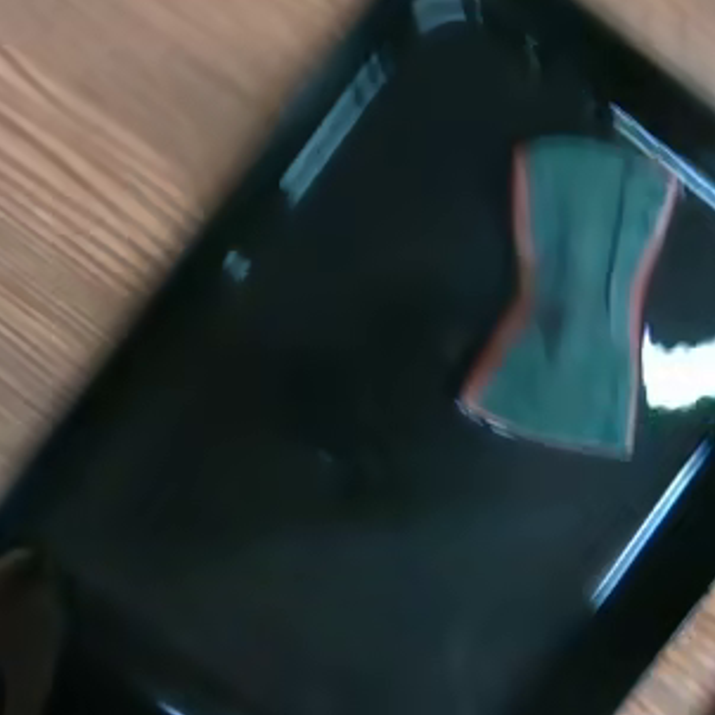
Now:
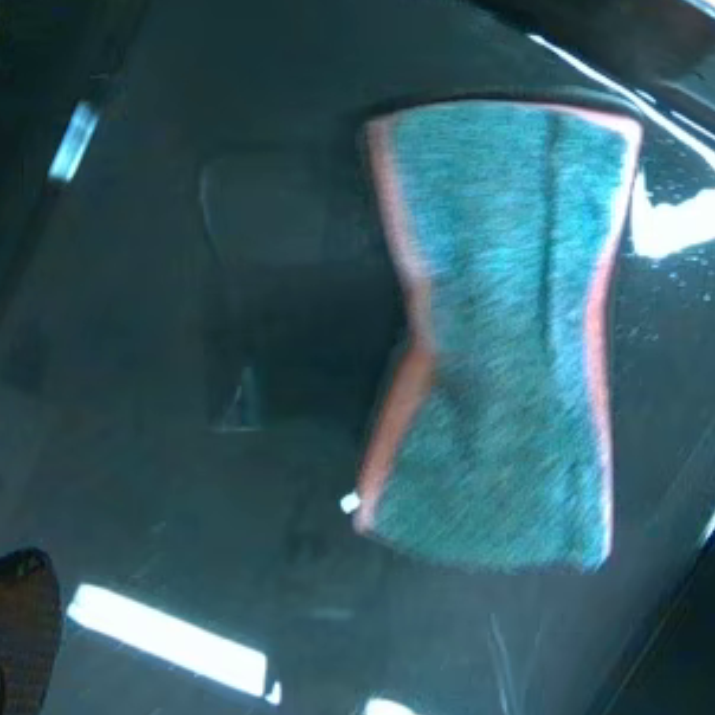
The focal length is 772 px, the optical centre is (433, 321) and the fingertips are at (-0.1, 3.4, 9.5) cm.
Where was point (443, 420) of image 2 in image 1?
[537, 337]
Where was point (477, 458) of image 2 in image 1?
[557, 362]
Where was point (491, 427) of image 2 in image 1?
[568, 344]
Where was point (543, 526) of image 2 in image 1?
[592, 418]
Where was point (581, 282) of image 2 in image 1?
[632, 265]
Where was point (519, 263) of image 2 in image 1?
[597, 247]
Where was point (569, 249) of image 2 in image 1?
[628, 243]
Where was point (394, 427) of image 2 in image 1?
[503, 343]
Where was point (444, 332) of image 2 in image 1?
[544, 283]
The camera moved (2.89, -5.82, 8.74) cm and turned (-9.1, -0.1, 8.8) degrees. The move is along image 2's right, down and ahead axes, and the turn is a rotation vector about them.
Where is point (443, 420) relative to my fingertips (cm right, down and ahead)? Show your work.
Match in image 1: (537, 337)
Lens distortion: small
Without the rotation = (537, 337) rotated by (9.1, 0.1, -8.8) degrees = (531, 198)
Shift in y = 198 - 420 = -222 px
Pixels from centre = 198 - 321 = -123 px
Depth = (focal length * move down - pixels from centre * move ahead) / shift = (772 * (-5.82) - (-123) * 8.74) / (-222) = (-4493.04 - (-1075.02)) / (-222) = -3418.02 / (-222) = 15.4 cm
Right of the camera = (x - centre x) * depth / focal length = (443 - 433) * 15.4 / 772 = 0.2 cm
Down from the camera = (y - centre y) * depth / focal length = (420 - 321) * 15.4 / 772 = 2.0 cm
Offset = (right, down, depth) - fingertips = (0.2, 2.0, 15.4) - (-0.1, 3.4, 9.5) = (0.3, -1.4, 5.9) cm
If I closed now, would that point be between the fingertips? no
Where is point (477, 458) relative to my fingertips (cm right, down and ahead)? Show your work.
Match in image 1: (557, 362)
Lens distortion: small
Without the rotation = (557, 362) rotated by (9.1, 0.1, -8.8) degrees = (555, 220)
Shift in y = 220 - 458 = -238 px
Pixels from centre = 220 - 321 = -101 px
Depth = (focal length * move down - pixels from centre * move ahead) / shift = (772 * (-5.82) - (-101) * 8.74) / (-238) = (-4493.04 - (-882.74)) / (-238) = -3610.3 / (-238) = 15.2 cm
Right of the camera = (x - centre x) * depth / focal length = (477 - 433) * 15.2 / 772 = 0.9 cm
Down from the camera = (y - centre y) * depth / focal length = (458 - 321) * 15.2 / 772 = 2.7 cm
Offset = (right, down, depth) - fingertips = (0.9, 2.7, 15.2) - (-0.1, 3.4, 9.5) = (1.0, -0.7, 5.7) cm
If I closed now, would that point be between the fingertips? no
